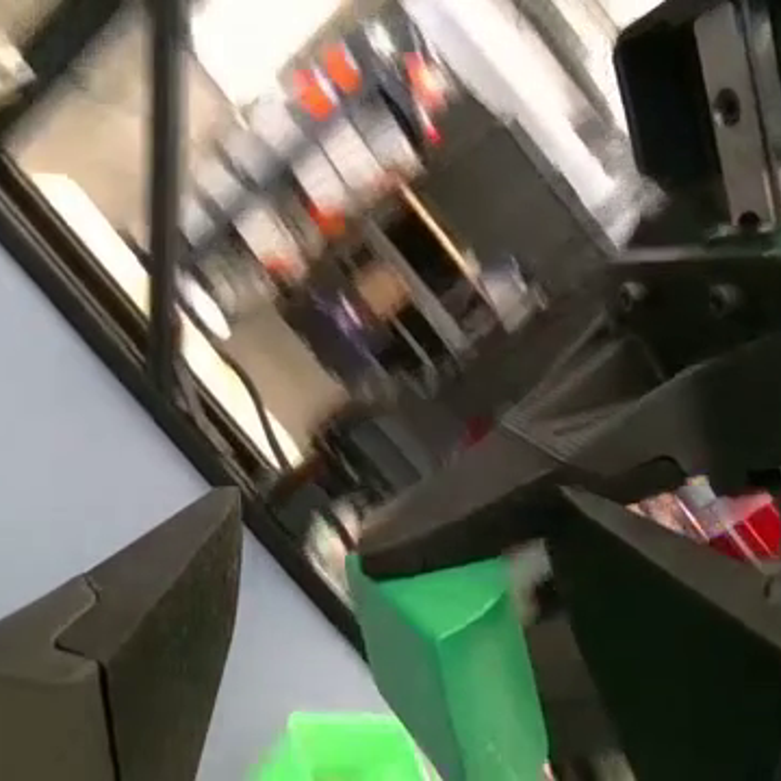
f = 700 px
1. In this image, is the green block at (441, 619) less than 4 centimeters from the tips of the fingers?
Yes
